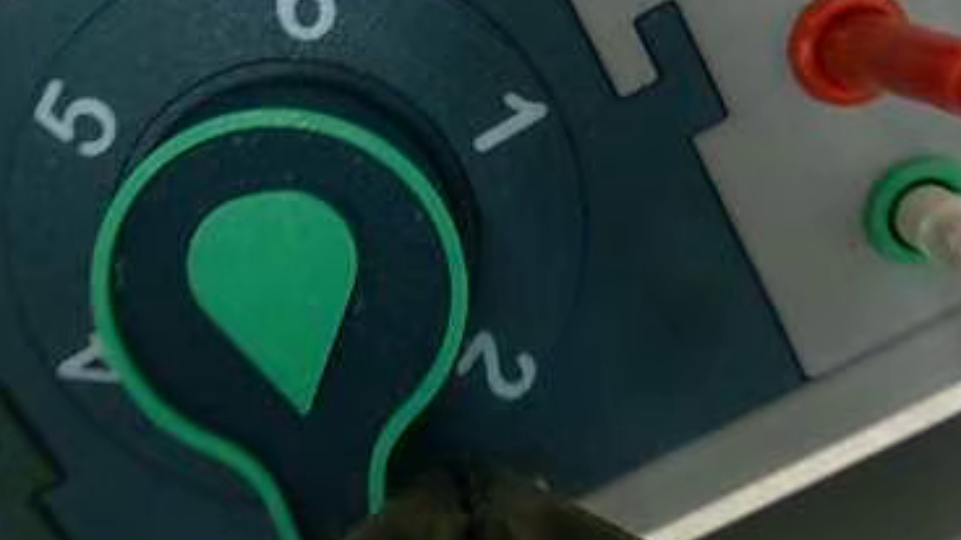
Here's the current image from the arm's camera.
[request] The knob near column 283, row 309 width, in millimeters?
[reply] 42 millimeters
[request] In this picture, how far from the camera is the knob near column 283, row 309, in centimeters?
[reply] 12.1 centimeters
